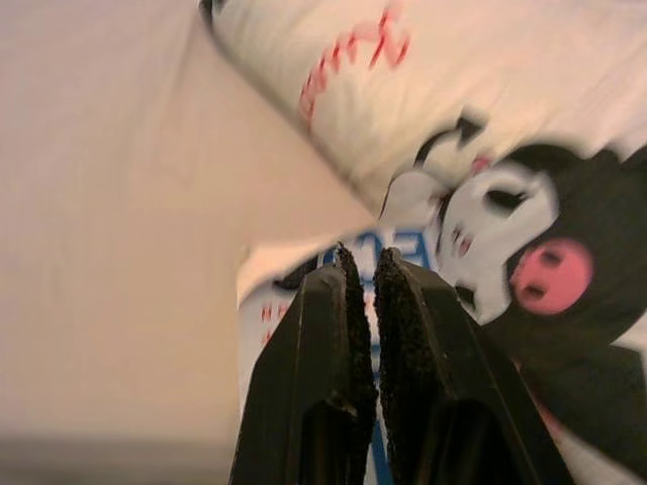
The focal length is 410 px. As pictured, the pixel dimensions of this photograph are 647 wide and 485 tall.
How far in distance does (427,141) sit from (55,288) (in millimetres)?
288

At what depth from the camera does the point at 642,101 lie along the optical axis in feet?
0.772

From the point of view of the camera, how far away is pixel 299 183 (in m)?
0.345

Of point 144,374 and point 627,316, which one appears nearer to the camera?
point 627,316

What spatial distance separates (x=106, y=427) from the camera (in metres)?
0.260

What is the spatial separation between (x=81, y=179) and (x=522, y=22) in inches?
14.60

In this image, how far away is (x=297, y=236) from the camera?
0.318 metres

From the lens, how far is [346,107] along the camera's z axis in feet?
0.984

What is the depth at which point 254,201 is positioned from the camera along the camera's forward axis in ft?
1.103

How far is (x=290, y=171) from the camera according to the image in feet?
1.153

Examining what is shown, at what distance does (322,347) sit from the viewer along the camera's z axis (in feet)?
0.219

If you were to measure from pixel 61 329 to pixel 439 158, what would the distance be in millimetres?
286

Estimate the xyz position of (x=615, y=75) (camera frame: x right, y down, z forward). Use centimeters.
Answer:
(18.1, -10.2, 25.0)

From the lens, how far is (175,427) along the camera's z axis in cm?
25.8

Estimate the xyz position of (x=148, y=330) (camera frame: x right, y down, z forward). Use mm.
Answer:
(-123, 64, 286)

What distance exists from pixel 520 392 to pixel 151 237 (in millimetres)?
309

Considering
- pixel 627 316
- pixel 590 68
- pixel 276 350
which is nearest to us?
pixel 276 350

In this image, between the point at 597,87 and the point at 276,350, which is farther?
the point at 597,87

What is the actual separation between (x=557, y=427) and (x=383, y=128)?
21.2 cm

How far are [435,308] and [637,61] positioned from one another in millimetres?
284

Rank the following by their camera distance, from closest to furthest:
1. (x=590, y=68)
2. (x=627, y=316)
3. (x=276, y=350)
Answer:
(x=276, y=350)
(x=627, y=316)
(x=590, y=68)

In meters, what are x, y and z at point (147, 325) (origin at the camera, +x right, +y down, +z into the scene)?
(-0.125, 0.061, 0.287)

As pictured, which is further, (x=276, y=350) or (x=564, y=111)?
(x=564, y=111)
